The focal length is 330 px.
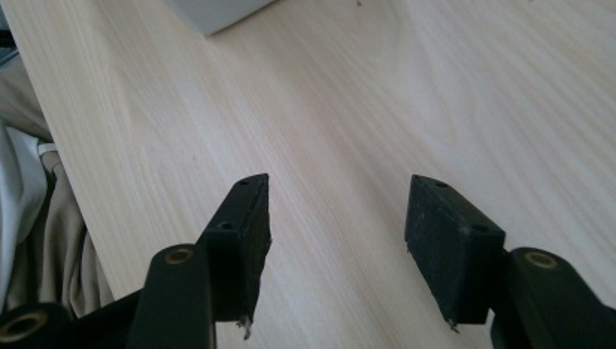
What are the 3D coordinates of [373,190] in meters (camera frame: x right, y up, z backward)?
(0.039, -0.009, -0.194)

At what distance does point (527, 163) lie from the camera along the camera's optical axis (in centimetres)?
18.0

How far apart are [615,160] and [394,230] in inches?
4.77

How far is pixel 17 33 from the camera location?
10.55 inches

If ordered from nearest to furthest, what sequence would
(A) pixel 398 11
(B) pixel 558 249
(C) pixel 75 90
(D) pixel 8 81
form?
(B) pixel 558 249
(A) pixel 398 11
(C) pixel 75 90
(D) pixel 8 81

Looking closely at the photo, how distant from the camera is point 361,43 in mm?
209

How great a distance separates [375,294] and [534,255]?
0.130 metres

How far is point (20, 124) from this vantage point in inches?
14.04

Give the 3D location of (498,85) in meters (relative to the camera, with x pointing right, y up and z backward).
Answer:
(0.112, 0.052, -0.189)

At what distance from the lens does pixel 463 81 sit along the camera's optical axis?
0.634ft

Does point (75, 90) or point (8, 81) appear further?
point (8, 81)

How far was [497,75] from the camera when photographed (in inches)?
7.47

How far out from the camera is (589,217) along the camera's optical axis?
171 millimetres

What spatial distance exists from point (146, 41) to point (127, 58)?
0.066 feet

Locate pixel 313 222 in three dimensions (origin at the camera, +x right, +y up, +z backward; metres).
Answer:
(0.004, -0.030, -0.198)

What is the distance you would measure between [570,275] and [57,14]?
0.359 meters

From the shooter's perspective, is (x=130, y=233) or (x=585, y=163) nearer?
(x=585, y=163)

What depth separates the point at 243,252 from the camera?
0.237 ft

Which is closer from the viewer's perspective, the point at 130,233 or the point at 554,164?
the point at 554,164

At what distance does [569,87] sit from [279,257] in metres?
0.193

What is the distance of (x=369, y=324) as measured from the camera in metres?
0.184

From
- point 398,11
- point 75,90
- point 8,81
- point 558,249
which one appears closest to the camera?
point 558,249
